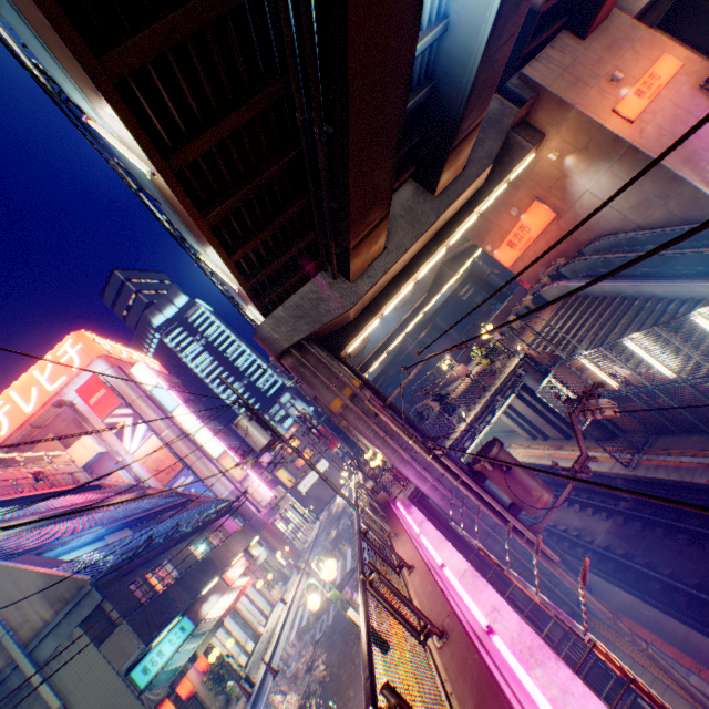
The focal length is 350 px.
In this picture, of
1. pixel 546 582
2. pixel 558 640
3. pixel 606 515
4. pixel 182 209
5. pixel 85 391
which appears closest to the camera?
pixel 182 209

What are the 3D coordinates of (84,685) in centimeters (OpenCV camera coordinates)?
(-939, 1151, 1234)

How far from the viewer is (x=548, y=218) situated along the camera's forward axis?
2127cm

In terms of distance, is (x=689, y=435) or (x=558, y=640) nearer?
(x=558, y=640)

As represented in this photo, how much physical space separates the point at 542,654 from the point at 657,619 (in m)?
9.34

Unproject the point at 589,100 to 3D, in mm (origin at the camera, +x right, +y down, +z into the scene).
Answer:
(10791, -11654, 16250)

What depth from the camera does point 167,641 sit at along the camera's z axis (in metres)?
14.8

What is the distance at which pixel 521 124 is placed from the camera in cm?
1811

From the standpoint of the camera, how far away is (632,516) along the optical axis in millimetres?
14766

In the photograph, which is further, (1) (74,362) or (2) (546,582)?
(1) (74,362)

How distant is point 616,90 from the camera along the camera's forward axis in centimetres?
1639

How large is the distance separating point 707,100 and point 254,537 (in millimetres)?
36329

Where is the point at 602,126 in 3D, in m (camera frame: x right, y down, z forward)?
(11.13, -10.23, 15.94)

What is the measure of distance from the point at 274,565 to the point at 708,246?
1310 inches

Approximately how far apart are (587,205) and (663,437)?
12.3m

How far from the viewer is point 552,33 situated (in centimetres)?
1686

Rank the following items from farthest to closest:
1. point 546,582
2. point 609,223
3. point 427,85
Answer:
point 609,223
point 546,582
point 427,85

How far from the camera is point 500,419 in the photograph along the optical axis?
29.5 m

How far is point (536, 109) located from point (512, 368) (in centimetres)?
1277

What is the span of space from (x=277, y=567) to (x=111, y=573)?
17128 millimetres

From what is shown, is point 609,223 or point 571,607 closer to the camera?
point 571,607

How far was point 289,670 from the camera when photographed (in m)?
12.8
